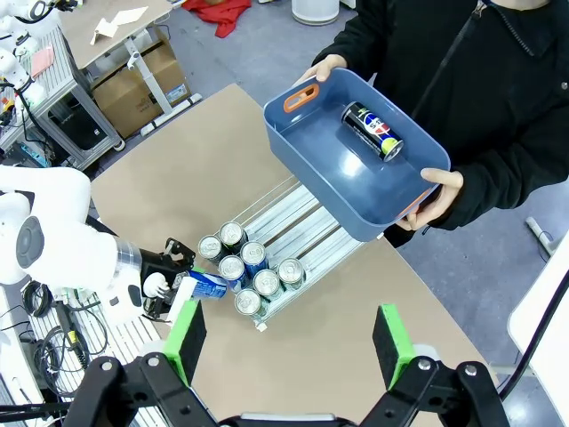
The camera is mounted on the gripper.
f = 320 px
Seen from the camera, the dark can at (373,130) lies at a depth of 0.522 metres.
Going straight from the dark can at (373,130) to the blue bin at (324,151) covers 0.100 metres.
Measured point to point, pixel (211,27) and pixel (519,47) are 2.697 metres apart.
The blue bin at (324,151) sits 0.574 metres from the camera.
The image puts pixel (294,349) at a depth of 0.701 metres.
